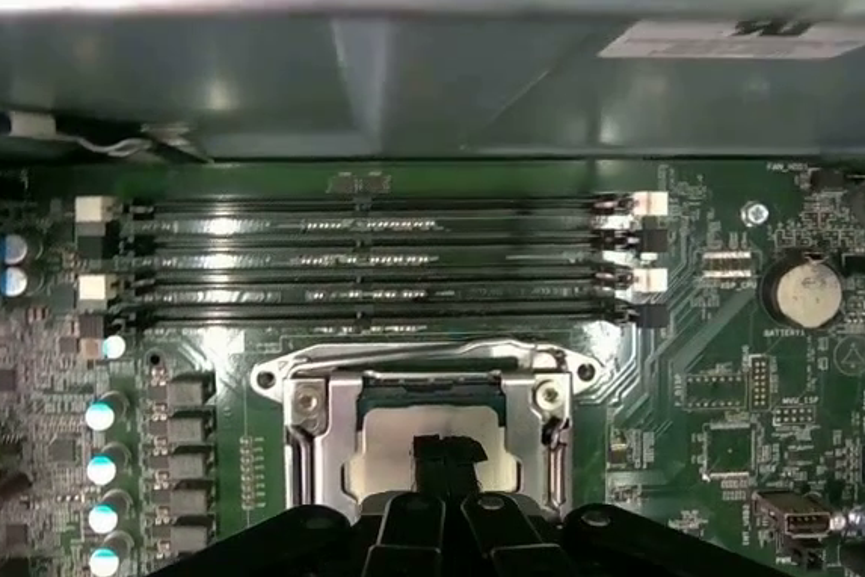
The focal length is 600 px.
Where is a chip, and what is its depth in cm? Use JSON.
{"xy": [379, 461], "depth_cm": 16.9}
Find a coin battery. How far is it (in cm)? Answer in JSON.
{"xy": [806, 292], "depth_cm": 17.5}
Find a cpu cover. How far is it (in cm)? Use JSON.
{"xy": [305, 416], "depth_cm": 16.9}
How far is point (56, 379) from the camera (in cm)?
17.1
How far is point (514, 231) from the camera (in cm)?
17.4
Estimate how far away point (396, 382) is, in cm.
17.1
